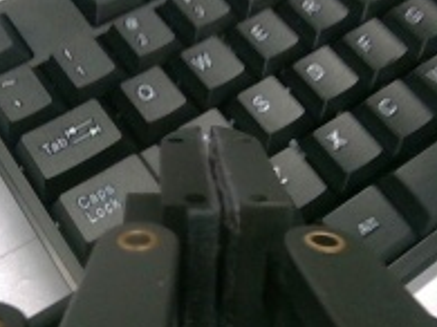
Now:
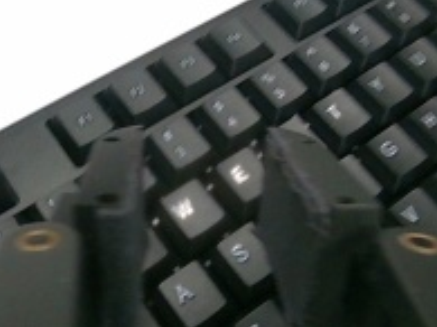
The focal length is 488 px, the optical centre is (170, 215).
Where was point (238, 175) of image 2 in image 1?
[259, 34]
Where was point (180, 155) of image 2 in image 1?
[200, 14]
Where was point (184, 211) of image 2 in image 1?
[204, 64]
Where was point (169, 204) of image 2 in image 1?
[188, 57]
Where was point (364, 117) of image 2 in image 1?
out of view
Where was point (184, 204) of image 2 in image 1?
[204, 58]
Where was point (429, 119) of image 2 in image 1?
out of view
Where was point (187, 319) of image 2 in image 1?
hidden
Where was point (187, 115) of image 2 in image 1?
out of view
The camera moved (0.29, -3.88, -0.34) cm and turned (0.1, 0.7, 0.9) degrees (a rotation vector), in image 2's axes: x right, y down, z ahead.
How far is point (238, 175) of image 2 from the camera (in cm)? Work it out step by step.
In image 1: (259, 34)
Lens distortion: small
Without the rotation = (259, 34) rotated by (-0.1, -0.7, -0.9) degrees = (250, 34)
Shift in y = 34 − 175 = -141 px
Pixels from centre = 34 − 215 = -181 px
Depth = (focal length × move down − pixels from centre × move ahead) / shift = (488 × (-3.88) − (-181) × (-0.34)) / (-141) = (-1893.44 − 61.54) / (-141) = -1954.98 / (-141) = 13.9 cm
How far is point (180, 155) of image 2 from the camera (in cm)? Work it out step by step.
In image 1: (200, 14)
Lens distortion: small
Without the rotation = (200, 14) rotated by (-0.1, -0.7, -0.9) degrees = (191, 15)
Shift in y = 15 − 155 = -140 px
Pixels from centre = 15 − 215 = -200 px
Depth = (focal length × move down − pixels from centre × move ahead) / shift = (488 × (-3.88) − (-200) × (-0.34)) / (-140) = (-1893.44 − 68) / (-140) = -1961.44 / (-140) = 14.0 cm
